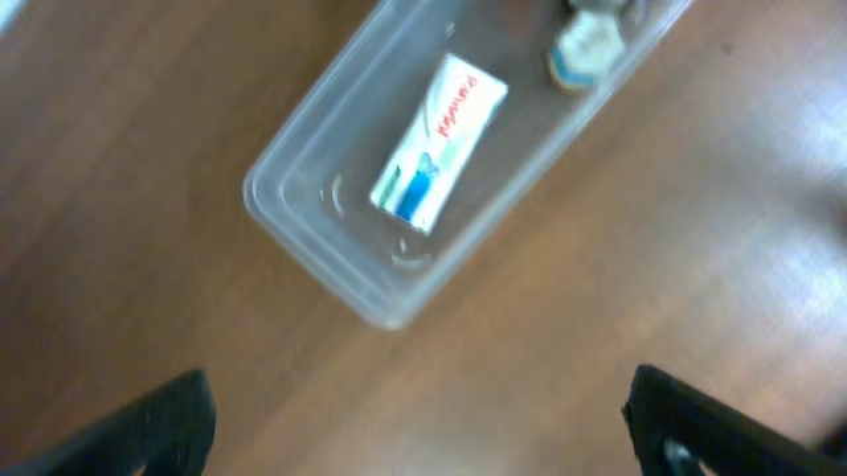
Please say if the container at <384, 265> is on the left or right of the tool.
left

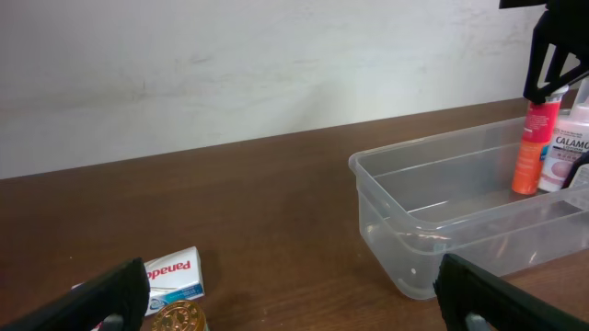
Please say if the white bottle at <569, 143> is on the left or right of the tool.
right

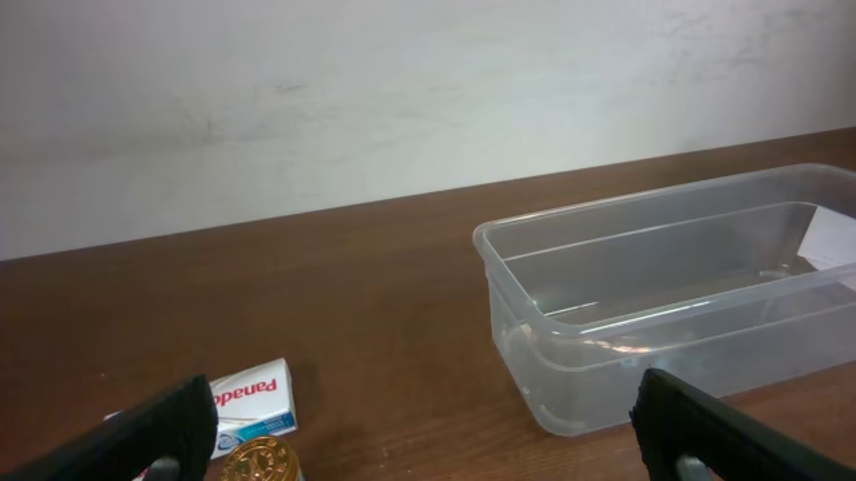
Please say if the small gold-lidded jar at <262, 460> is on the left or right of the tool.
left

